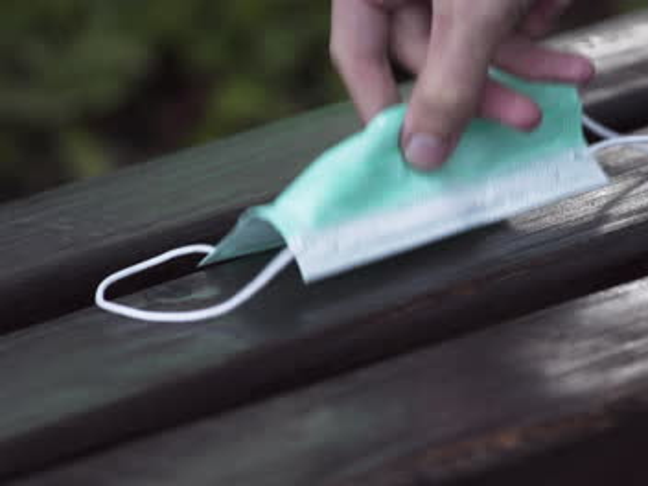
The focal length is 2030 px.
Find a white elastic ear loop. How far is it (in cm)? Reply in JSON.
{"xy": [197, 313], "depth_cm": 94.2}
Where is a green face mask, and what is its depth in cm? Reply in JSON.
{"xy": [400, 196], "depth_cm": 99.7}
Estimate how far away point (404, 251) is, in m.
0.983
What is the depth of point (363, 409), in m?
0.847
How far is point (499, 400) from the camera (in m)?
0.836
